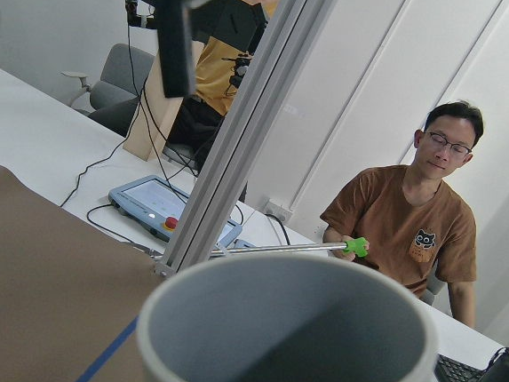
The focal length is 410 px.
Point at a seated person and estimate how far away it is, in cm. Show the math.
Pixel: (405, 227)
Endpoints: (327, 207), (473, 214)
Size in pixels = sqrt((473 - 327)^2 + (214 - 207)^2) = 146 px
Real size: about 51.8 cm
Depth = focal length * real size / size in pixels = 410 * 51.8 / 146 = 145.5 cm
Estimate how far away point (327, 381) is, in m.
0.151
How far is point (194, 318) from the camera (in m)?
0.141
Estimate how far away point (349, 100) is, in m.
2.331
